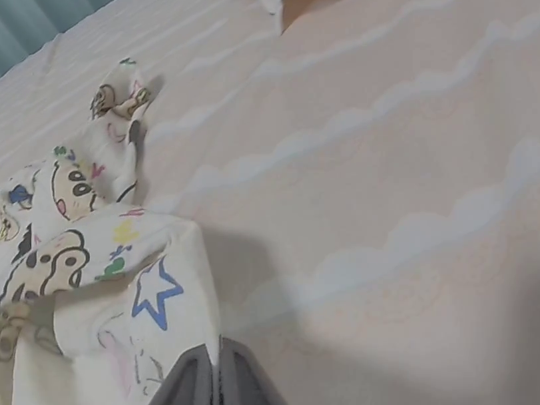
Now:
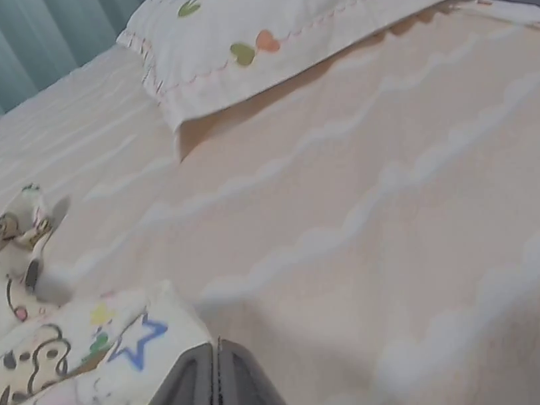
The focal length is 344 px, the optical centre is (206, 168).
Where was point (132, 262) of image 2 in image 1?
[249, 109]
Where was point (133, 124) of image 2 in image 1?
[219, 12]
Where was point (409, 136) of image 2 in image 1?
[505, 7]
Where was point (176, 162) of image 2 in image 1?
[277, 33]
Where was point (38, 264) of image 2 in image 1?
[140, 125]
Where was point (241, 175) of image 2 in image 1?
[347, 38]
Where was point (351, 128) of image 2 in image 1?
[450, 1]
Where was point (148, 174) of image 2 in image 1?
[249, 45]
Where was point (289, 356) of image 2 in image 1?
[426, 160]
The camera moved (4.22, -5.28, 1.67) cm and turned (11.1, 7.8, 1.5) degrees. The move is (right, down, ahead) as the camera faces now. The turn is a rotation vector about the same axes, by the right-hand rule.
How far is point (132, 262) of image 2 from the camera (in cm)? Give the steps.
Match in image 1: (249, 109)
Lens distortion: small
With the camera's turn undone = (249, 109) rotated by (-11.1, -7.8, -1.5) degrees = (201, 176)
Parallax in y = 176 − 262 = -86 px
Pixels from centre = 176 − 168 = 8 px
Depth = (focal length × move down − pixels from centre × move ahead) ÷ parallax = (344 × (-5.28) − 8 × 1.67) ÷ (-86) = (-1816.32 − 13.36) ÷ (-86) = -1829.68 ÷ (-86) = 21.3 cm
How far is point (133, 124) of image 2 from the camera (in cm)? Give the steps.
Match in image 1: (219, 12)
Lens distortion: too large to triangulate
Depth ≈ 39.0 cm
